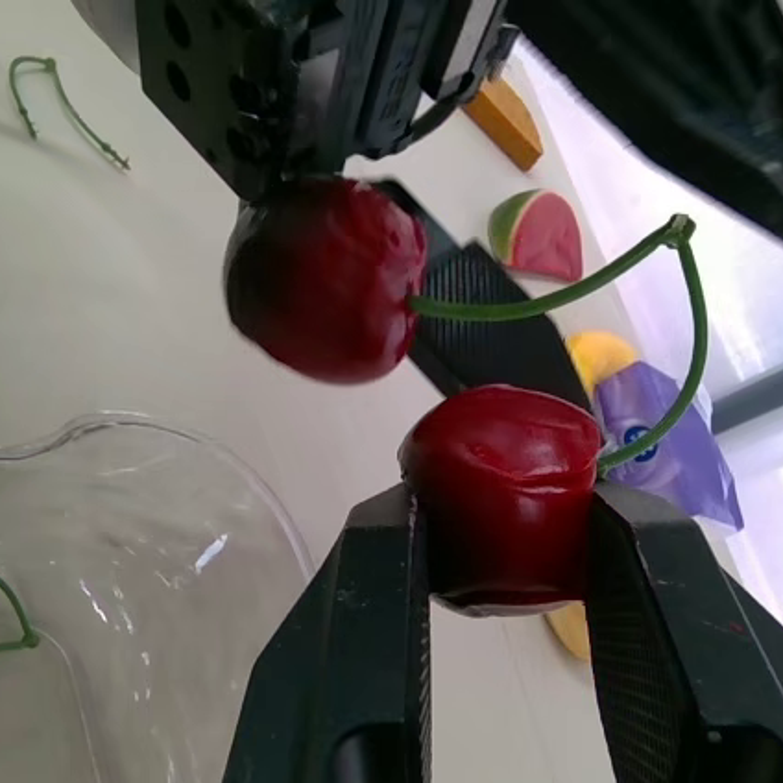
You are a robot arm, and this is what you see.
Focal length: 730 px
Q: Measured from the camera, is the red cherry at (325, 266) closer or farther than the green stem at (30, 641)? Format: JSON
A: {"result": "closer"}
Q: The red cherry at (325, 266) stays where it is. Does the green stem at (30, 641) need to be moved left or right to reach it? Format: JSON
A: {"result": "right"}
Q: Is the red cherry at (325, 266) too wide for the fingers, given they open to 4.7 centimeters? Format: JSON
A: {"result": false}
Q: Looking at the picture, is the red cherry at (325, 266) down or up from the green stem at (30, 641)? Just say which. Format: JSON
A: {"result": "up"}
